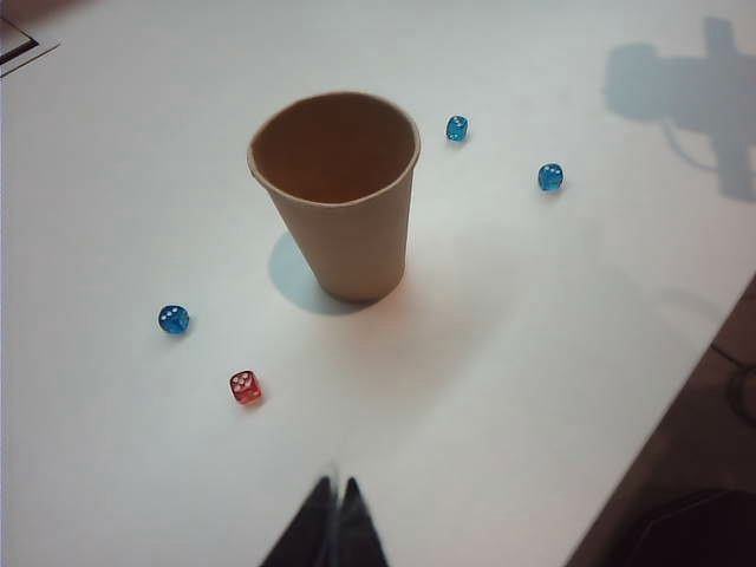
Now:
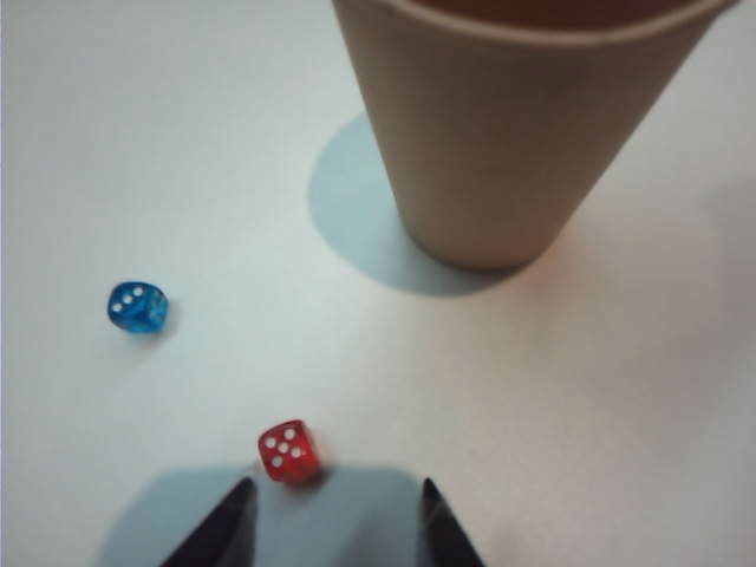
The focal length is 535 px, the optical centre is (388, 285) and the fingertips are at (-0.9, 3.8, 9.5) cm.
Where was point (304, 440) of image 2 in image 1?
[252, 379]
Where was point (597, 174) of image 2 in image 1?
[402, 243]
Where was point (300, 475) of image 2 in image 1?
[249, 396]
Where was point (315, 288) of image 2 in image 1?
[270, 313]
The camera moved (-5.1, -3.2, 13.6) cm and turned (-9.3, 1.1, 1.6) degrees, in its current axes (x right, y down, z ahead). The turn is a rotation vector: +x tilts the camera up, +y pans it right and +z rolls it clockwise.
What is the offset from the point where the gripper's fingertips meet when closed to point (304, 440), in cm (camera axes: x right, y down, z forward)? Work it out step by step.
In image 1: (252, 379)
Lens distortion: small
Corrected for the turn = (252, 379) rotated by (9.3, -1.1, -1.6) degrees = (245, 295)
Parallax in y = 295 - 440 = -145 px
Pixels from centre = 295 - 285 = 10 px
Depth = (focal length * move down - pixels from centre * move ahead) / parallax = (535 * (-3.2) - 10 * 13.6) / (-145) = (-1712 - 136) / (-145) = -1848 / (-145) = 12.7 cm
Right of the camera = (x - centre x) * depth / focal length = (304 - 388) * 12.7 / 535 = -2.0 cm
Down from the camera = (y - centre y) * depth / focal length = (440 - 285) * 12.7 / 535 = 3.7 cm
Offset = (right, down, depth) - fingertips = (-2.0, 3.7, 12.7) - (-0.9, 3.8, 9.5) = (-1.1, -0.1, 3.2) cm
Between the fingers? no
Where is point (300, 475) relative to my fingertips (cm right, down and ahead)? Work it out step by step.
In image 1: (249, 396)
Lens distortion: small
Corrected for the turn = (249, 396) rotated by (9.3, -1.1, -1.6) degrees = (243, 312)
Parallax in y = 312 - 475 = -163 px
Pixels from centre = 312 - 285 = 27 px
Depth = (focal length * move down - pixels from centre * move ahead) / parallax = (535 * (-3.2) - 27 * 13.6) / (-163) = (-1712 - 367.2) / (-163) = -2079.2 / (-163) = 12.8 cm
Right of the camera = (x - centre x) * depth / focal length = (300 - 388) * 12.8 / 535 = -2.1 cm
Down from the camera = (y - centre y) * depth / focal length = (475 - 285) * 12.8 / 535 = 4.5 cm
Offset = (right, down, depth) - fingertips = (-2.1, 4.5, 12.8) - (-0.9, 3.8, 9.5) = (-1.2, 0.7, 3.3) cm
Between the fingers? no
